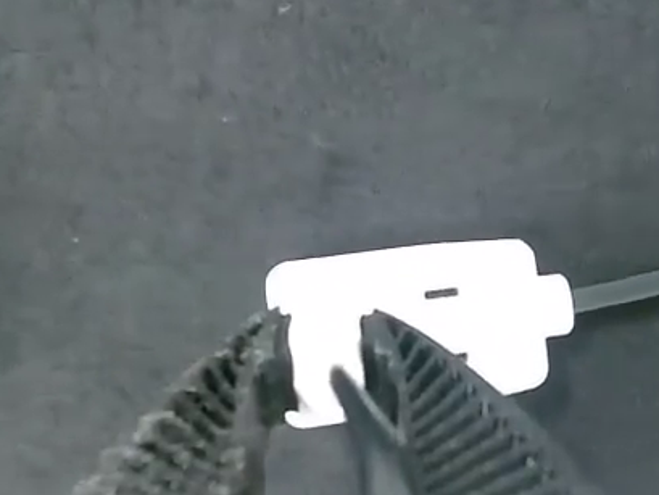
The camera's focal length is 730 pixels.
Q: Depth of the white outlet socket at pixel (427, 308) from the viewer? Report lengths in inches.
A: About 5.3 in.
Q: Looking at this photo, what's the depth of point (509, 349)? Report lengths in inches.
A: Around 5.1 in.
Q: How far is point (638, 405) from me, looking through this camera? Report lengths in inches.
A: I'd say 5.4 in.
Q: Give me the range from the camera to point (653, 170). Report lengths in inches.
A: Estimated at 5.4 in.
